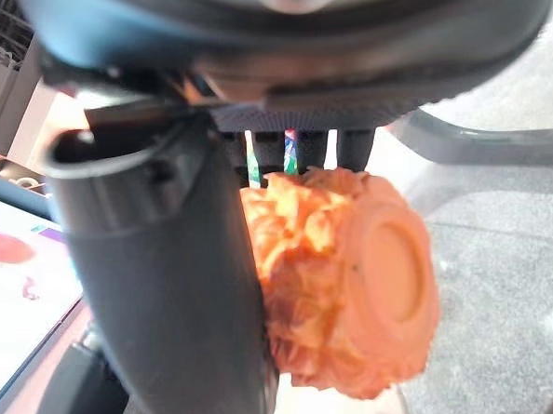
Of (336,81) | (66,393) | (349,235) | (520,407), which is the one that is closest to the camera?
(336,81)

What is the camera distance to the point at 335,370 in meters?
0.08

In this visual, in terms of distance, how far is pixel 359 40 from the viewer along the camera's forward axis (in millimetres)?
57

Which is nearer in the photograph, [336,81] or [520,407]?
[336,81]

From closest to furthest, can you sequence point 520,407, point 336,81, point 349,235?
point 336,81 < point 349,235 < point 520,407

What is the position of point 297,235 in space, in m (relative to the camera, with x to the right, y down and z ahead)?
(0.006, 0.009, 0.087)

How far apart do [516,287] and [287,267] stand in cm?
51.2

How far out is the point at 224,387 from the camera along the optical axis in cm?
6.9

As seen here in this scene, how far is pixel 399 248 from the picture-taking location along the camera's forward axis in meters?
0.09

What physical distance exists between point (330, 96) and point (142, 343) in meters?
0.07

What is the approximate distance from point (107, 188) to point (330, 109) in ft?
0.17

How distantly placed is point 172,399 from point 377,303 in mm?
58

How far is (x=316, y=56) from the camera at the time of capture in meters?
0.06

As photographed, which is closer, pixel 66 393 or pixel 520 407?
pixel 66 393

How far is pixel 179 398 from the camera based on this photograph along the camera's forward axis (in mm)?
67

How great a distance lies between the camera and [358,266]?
0.08 m

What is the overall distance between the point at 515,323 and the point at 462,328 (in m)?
0.08

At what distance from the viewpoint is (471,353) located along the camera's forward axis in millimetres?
447

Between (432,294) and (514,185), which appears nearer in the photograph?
(432,294)

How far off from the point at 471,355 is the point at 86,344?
53.9 centimetres

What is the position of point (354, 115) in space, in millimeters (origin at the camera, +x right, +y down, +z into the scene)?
(22, -26, 81)

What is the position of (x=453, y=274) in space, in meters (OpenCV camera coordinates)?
(0.329, 0.126, 0.515)

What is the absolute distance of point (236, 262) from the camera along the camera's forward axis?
0.07m
